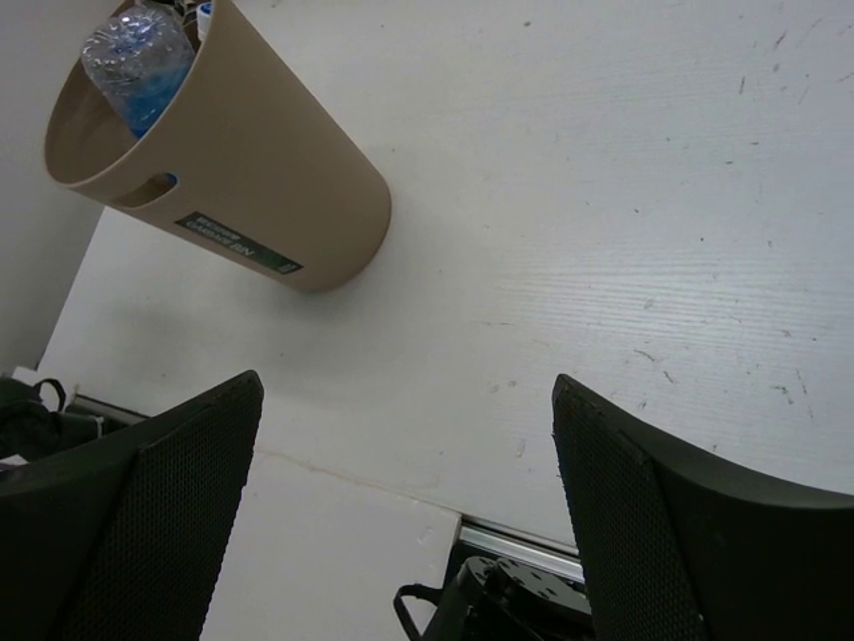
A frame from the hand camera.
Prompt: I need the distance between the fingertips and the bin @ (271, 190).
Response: About 309 millimetres.

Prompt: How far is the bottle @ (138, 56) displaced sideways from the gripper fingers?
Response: Around 169 millimetres left.

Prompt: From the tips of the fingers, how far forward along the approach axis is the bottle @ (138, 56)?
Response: 240 millimetres ahead.

